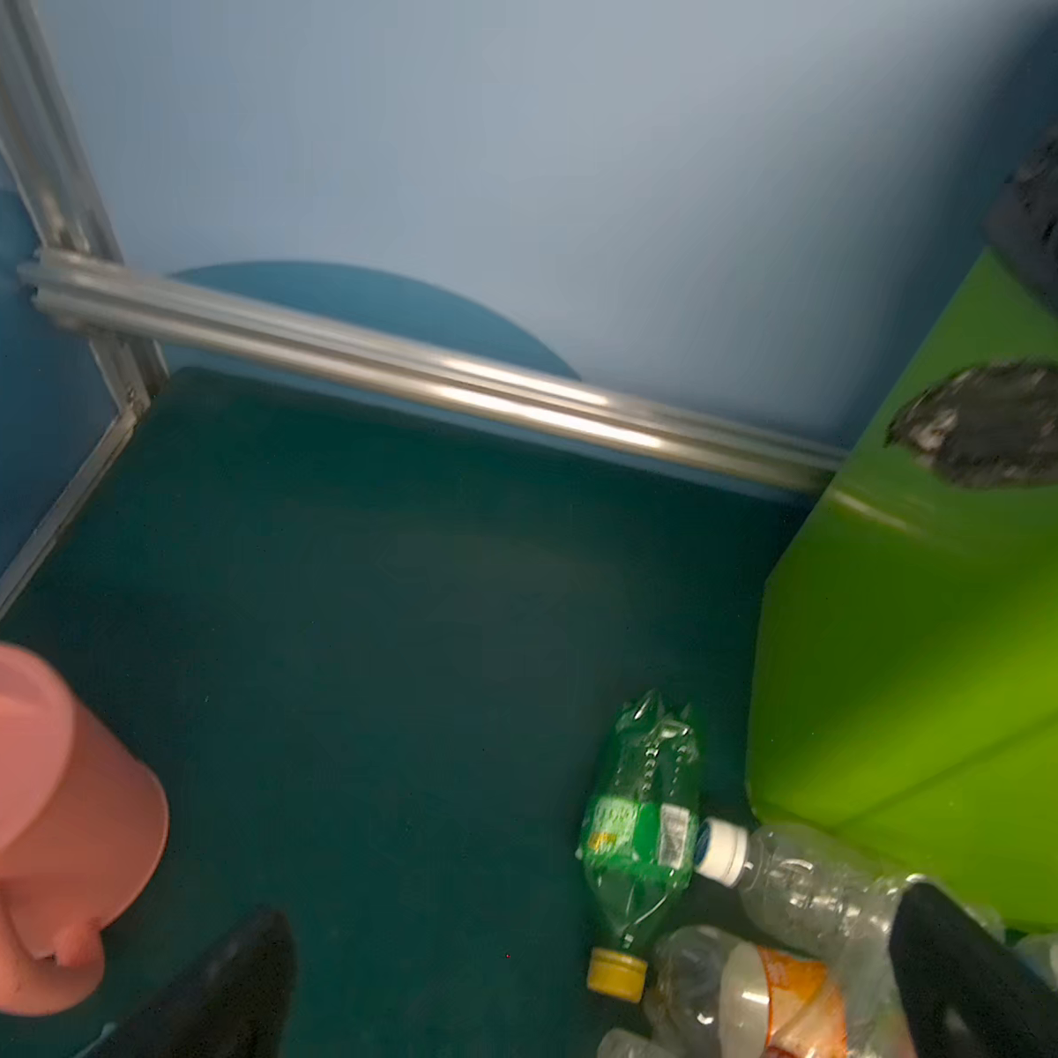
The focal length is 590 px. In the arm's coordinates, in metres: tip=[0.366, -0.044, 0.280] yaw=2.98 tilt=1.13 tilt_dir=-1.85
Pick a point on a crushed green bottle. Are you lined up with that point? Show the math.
Crushed green bottle: pixel (642, 823)
Spot straight below the gripper: (447, 1026)
Error right in the picture ≈ 0.096 m
Error up in the picture ≈ 0.088 m
Picture right, in the arm's axes = (cos(yaw), sin(yaw)) = (cos(2.98), sin(2.98)) = (-0.987, 0.161)
Picture up, in the arm's axes = (-sin(yaw), cos(yaw)) = (-0.161, -0.987)
Move = error right × picture right + error up × picture up = 0.096 × (-0.987, 0.161) + 0.088 × (-0.161, -0.987) = (-0.109, -0.071) m
Target = tip + move = (0.366, -0.044) + (-0.109, -0.071) = (0.257, -0.115) m
Length of the move = √((-0.109)² + (-0.071)²) = 0.130 m
Lined up (within 0.02 m)? 0.130 ≥ 0.02, so no
